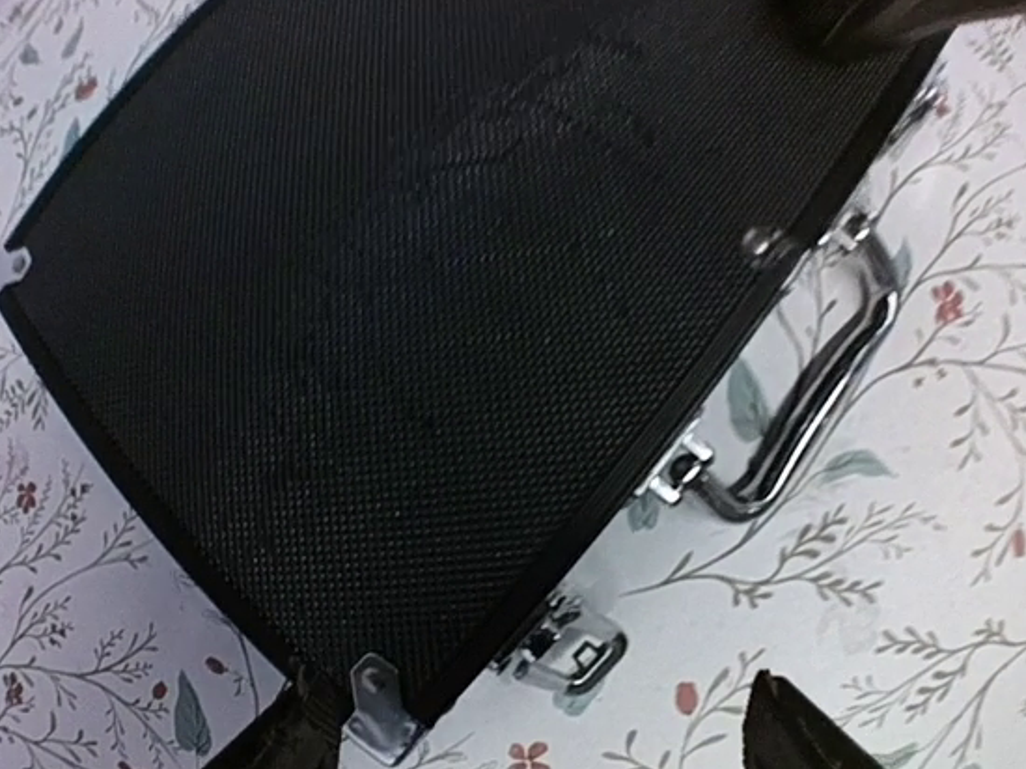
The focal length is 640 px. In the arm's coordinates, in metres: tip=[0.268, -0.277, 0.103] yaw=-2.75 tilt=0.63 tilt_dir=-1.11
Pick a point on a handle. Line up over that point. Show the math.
Handle: at (825, 389)
Where the gripper would land: (553, 645)
Error right in the image ≈ 0.087 m
Error up in the image ≈ 0.068 m
Image right, in the arm's axes = (cos(yaw), sin(yaw)) = (cos(-2.75), sin(-2.75)) = (-0.924, -0.382)
Image up, in the arm's axes = (-sin(yaw), cos(yaw)) = (0.382, -0.924)
Move = error right · image right + error up · image up = 0.087 · (-0.924, -0.382) + 0.068 · (0.382, -0.924) = (-0.054, -0.096) m
Goal = tip + move = (0.268, -0.277) + (-0.054, -0.096) = (0.214, -0.373) m
Distance to move = √((-0.054)² + (-0.096)²) = 0.110 m
Lined up before the move (within 0.02 m)? 0.110 ≥ 0.02, so no
